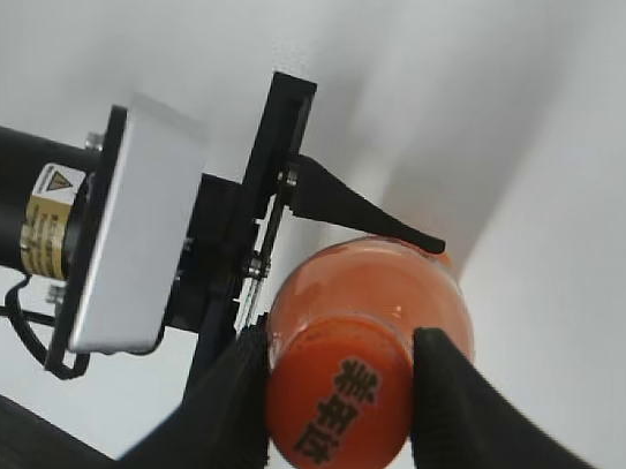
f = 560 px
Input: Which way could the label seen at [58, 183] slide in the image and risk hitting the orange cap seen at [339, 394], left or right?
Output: right
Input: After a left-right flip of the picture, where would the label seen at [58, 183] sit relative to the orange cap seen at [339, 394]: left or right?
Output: right
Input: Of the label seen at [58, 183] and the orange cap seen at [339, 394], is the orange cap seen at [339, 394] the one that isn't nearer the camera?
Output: no
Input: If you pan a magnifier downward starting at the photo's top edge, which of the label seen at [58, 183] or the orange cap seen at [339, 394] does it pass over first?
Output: the label
